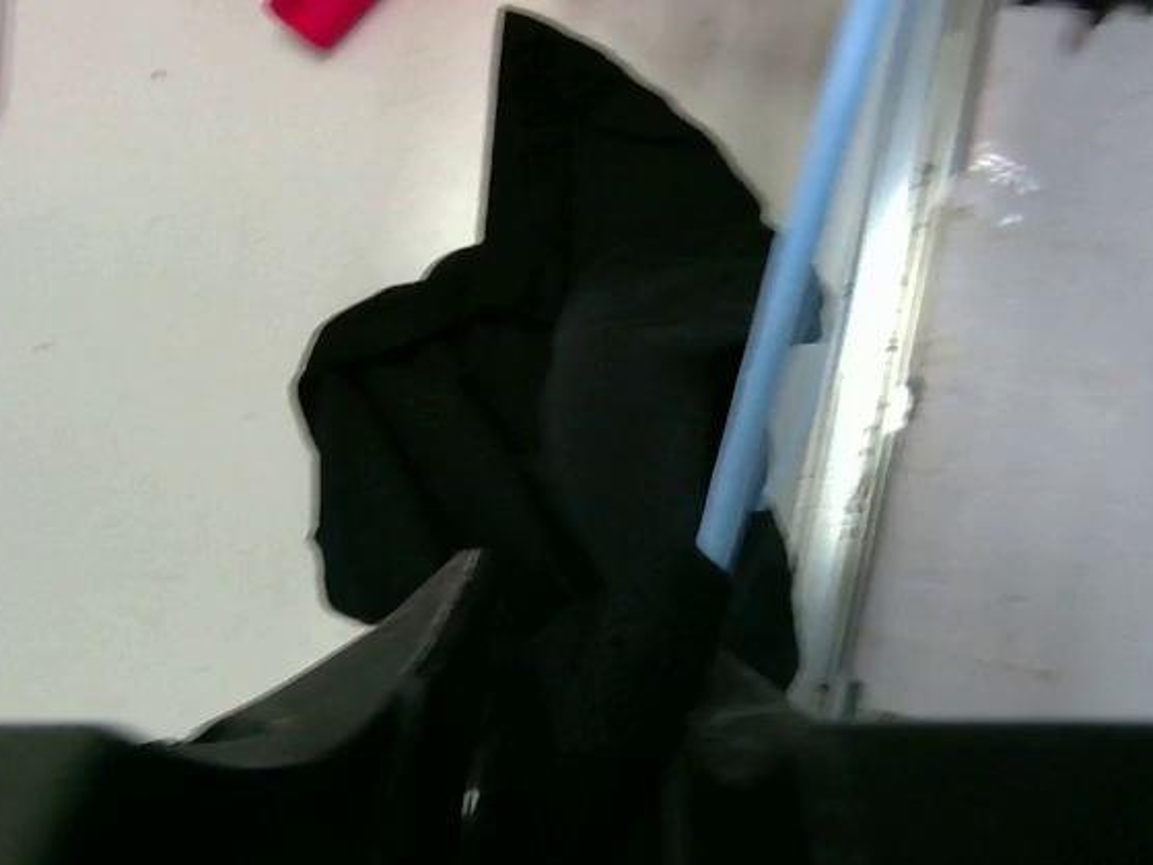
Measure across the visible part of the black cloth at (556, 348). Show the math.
True span ≈ 28.6 cm
Endpoints: (421, 581), (687, 123)
Span in the image = √((687 − 421)² + (581 − 123)²) = 530 px
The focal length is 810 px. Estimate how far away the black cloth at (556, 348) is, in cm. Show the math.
Depth = focal length × true span ÷ span in the image = 810 × 28.6 ÷ 530 = 43.7 cm
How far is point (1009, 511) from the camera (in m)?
0.41
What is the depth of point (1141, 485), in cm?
40.1
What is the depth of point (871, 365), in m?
0.44
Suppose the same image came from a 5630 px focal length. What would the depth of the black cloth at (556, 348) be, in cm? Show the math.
Depth = focal length × true span ÷ span in the image = 5630 × 28.6 ÷ 530 = 303.8 cm
